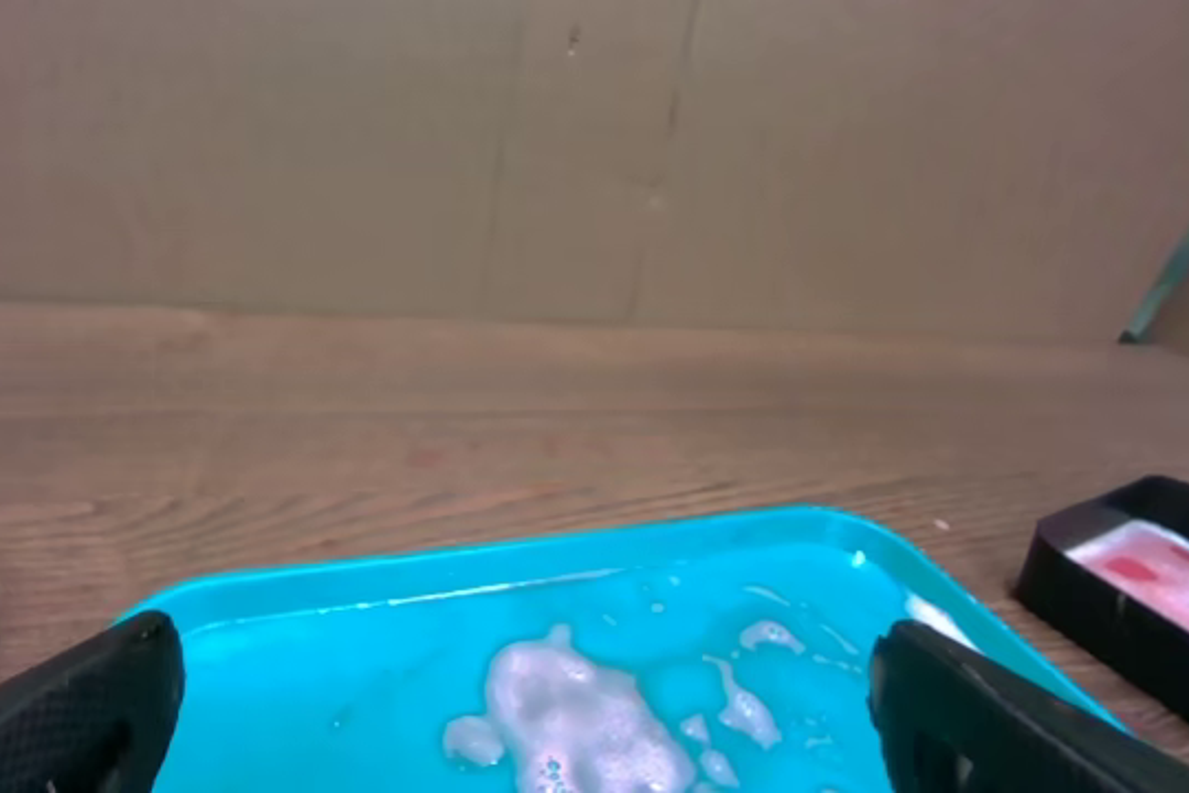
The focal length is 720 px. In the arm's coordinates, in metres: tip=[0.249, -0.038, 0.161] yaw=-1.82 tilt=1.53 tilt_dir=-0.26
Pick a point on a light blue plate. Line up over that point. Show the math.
Light blue plate: at (342, 648)
Where the gripper would land: below the picture
Error right in the picture ~ -0.050 m
Error up in the picture ~ 0.148 m
Picture right, in the arm's axes = (cos(yaw), sin(yaw)) = (cos(-1.82), sin(-1.82)) = (-0.247, -0.969)
Picture up, in the arm's axes = (-sin(yaw), cos(yaw)) = (0.969, -0.247)
Move = error right * picture right + error up * picture up = -0.050 * (-0.247, -0.969) + 0.148 * (0.969, -0.247) = (0.156, 0.012) m
Goal = tip + move = (0.249, -0.038) + (0.156, 0.012) = (0.405, -0.026) m
Length of the move = sqrt(0.156**2 + 0.012**2) = 0.156 m
Lined up already (within 0.02 m)? 0.156 >= 0.02, so no
